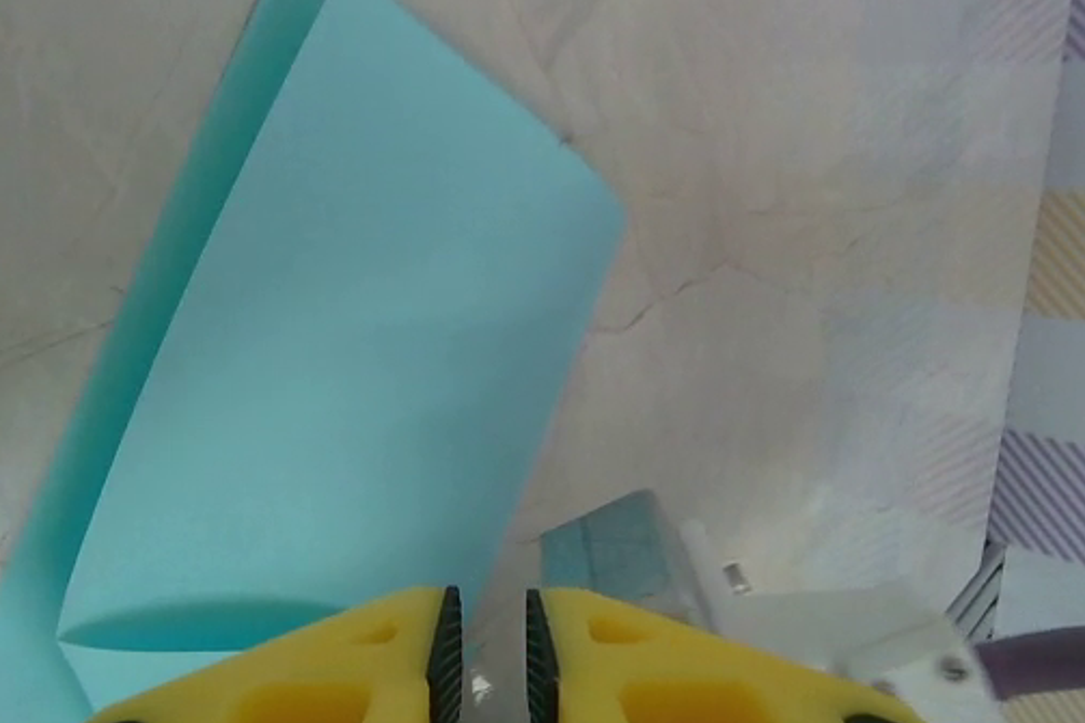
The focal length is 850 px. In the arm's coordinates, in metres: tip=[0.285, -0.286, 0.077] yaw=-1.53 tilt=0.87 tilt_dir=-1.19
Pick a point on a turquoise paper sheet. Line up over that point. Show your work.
Turquoise paper sheet: pixel (322, 447)
Going straight down, the gripper lands at: (203, 485)
Error right in the image ≈ 0.022 m
Error up in the image ≈ 0.000 m
Image right, in the arm's axes = (cos(yaw), sin(yaw)) = (cos(-1.53), sin(-1.53)) = (0.041, -0.999)
Image up, in the arm's axes = (-sin(yaw), cos(yaw)) = (0.999, 0.041)
Move = error right × image right + error up × image up = 0.022 × (0.041, -0.999) + 0.000 × (0.999, 0.041) = (0.001, -0.022) m
Goal = tip + move = (0.285, -0.286) + (0.001, -0.022) = (0.286, -0.308) m
Distance to move = √(0.001² + (-0.022)²) = 0.022 m
Already lined up (within 0.02 m)? 0.022 ≥ 0.02, so no
